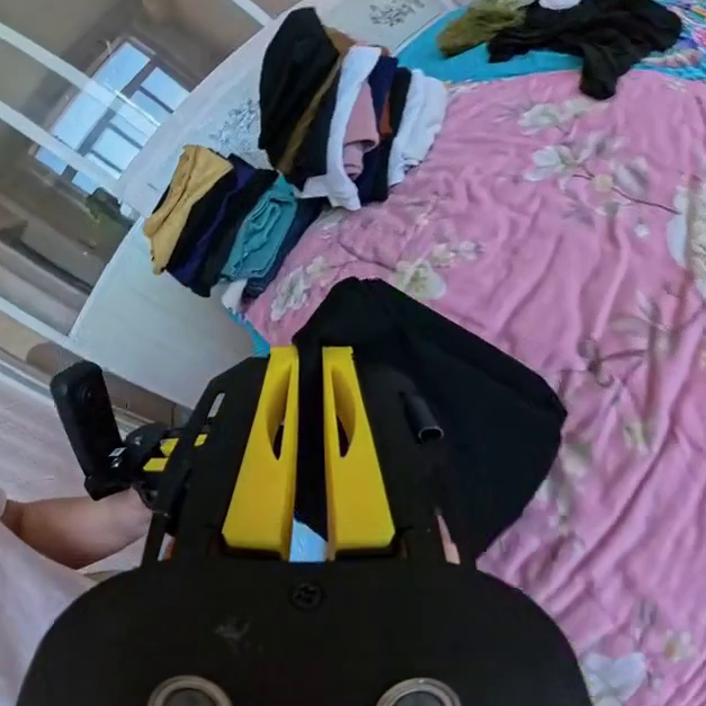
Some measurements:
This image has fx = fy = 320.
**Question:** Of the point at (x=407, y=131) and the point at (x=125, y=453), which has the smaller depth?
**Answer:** point at (x=125, y=453)

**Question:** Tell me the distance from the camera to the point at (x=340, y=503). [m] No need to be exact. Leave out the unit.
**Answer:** 0.07

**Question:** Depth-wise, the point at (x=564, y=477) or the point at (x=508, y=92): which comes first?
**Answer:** point at (x=564, y=477)

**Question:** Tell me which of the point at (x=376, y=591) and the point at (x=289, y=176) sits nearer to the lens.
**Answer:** point at (x=376, y=591)

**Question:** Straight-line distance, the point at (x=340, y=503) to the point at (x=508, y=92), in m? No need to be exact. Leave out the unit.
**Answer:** 0.75

